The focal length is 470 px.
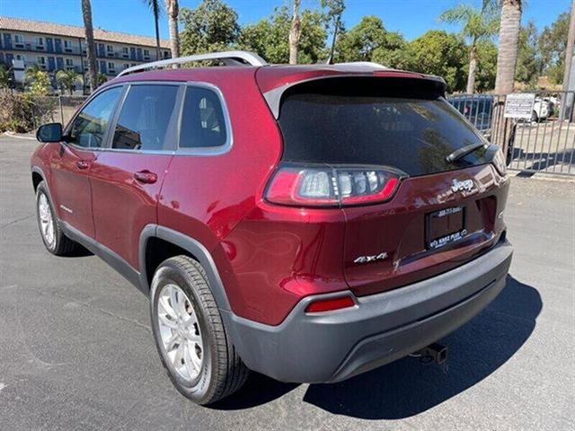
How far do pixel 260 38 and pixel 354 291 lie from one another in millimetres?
34018

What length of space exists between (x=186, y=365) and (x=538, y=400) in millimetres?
2014

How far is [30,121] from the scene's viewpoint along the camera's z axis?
73.4 ft

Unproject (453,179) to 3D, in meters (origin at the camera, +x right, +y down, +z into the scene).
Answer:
(0.85, -0.19, 2.43)

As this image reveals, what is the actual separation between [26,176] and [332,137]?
1021cm

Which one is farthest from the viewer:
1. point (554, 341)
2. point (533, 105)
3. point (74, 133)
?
point (533, 105)

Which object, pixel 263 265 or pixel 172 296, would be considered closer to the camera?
pixel 263 265

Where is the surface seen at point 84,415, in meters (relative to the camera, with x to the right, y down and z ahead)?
(-1.10, 1.08, 2.57)

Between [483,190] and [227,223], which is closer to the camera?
[227,223]

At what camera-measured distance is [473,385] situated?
2.84m

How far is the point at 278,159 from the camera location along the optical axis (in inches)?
82.7

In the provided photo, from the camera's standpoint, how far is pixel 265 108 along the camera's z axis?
226 centimetres

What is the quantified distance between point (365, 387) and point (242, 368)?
85 cm

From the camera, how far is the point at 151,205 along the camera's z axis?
109 inches

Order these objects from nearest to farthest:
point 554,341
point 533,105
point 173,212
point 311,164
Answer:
point 311,164, point 173,212, point 554,341, point 533,105

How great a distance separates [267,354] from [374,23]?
4257 centimetres

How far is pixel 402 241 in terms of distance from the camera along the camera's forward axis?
220 centimetres

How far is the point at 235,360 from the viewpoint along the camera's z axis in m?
2.38

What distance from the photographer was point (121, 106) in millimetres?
3504

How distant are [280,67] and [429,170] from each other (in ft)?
3.07

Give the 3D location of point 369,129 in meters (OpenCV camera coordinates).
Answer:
(0.40, -0.42, 2.29)

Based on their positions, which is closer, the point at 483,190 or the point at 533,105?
the point at 483,190

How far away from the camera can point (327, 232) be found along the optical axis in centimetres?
197
